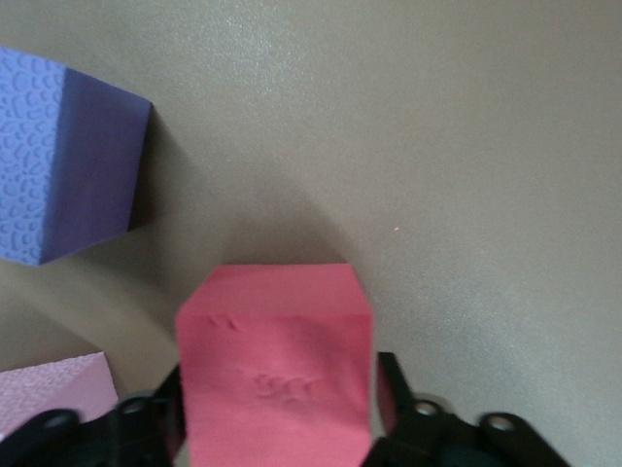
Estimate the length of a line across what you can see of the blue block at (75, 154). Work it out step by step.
True size ≈ 5.8 cm
Opposite edges: (75, 70), (75, 251)
Size in pixels = 251 − 70 = 181 px
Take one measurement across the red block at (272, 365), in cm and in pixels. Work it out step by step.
True size ≈ 5.9 cm
Opposite edges: (181, 365), (370, 365)
Size in pixels = 370 − 181 = 189 px
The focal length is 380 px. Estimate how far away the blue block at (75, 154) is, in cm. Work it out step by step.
Depth = focal length × true size ÷ size in pixels = 380 × 5.8 ÷ 181 = 12.2 cm
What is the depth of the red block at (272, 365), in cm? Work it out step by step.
Depth = focal length × true size ÷ size in pixels = 380 × 5.9 ÷ 189 = 11.9 cm
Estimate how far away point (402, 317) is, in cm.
18.1
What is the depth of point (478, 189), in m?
0.170
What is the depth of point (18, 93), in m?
0.101
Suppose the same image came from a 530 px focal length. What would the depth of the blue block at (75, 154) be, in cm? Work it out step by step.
Depth = focal length × true size ÷ size in pixels = 530 × 5.8 ÷ 181 = 17.0 cm
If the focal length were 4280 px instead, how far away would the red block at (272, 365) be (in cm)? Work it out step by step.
Depth = focal length × true size ÷ size in pixels = 4280 × 5.9 ÷ 189 = 133.6 cm
